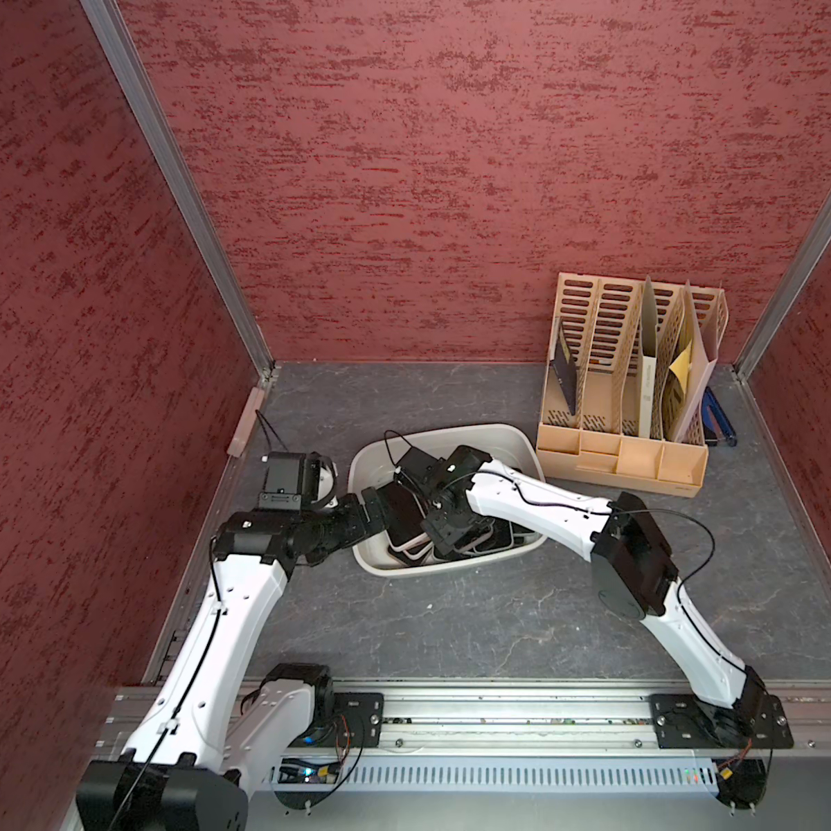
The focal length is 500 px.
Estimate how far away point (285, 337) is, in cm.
121.2
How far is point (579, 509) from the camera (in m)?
0.579
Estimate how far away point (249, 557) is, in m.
0.511
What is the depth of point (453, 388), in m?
1.207
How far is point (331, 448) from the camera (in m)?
1.085
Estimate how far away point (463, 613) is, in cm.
86.2
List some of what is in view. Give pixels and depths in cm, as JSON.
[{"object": "dark blue booklet", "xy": [562, 363], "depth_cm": 112.0}]
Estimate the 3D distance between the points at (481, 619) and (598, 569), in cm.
38.5
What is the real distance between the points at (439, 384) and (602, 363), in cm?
40.6
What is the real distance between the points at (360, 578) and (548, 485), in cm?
46.0
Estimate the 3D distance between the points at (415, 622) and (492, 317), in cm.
66.9
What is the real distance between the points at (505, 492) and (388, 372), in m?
0.681
